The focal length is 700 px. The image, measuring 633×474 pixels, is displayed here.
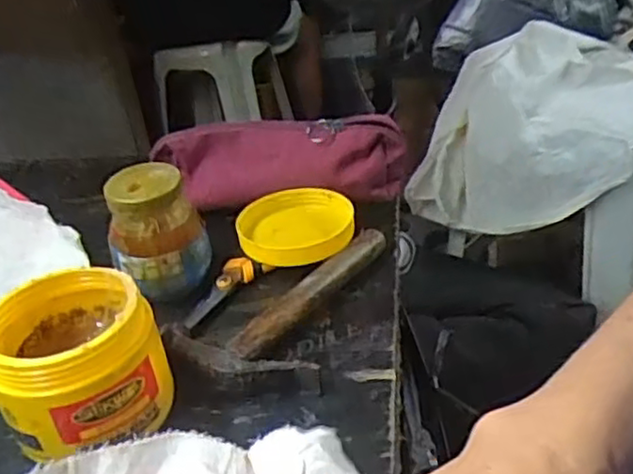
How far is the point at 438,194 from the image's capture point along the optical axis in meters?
1.192

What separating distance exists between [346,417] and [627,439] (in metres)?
0.186

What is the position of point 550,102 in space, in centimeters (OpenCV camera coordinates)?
(35.7, -20.6, 105.3)

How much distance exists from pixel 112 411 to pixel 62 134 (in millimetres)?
1489

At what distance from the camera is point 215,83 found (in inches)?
72.74

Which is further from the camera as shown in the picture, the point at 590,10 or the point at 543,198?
the point at 590,10

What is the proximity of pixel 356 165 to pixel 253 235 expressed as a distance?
0.373ft

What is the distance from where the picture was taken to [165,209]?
1.644 ft

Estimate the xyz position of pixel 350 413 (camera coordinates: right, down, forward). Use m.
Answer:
(0.020, 0.106, 0.418)

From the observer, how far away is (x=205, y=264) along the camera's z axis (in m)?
0.525

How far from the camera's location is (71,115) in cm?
167.7

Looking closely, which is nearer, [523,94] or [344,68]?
[523,94]

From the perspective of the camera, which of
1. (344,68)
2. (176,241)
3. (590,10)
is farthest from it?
(344,68)

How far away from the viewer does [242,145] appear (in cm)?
62.1

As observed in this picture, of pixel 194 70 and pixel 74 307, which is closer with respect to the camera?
pixel 74 307

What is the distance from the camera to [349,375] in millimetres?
448

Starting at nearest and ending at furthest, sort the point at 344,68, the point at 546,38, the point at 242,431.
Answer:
the point at 242,431, the point at 546,38, the point at 344,68

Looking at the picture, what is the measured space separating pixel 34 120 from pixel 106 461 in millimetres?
1567

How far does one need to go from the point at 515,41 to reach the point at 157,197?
845 millimetres

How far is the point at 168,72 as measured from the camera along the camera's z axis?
5.804 feet

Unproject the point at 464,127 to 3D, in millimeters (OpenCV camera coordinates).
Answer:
(243, -180, 1142)

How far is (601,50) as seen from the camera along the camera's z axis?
116.2 cm

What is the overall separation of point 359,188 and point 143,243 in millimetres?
198
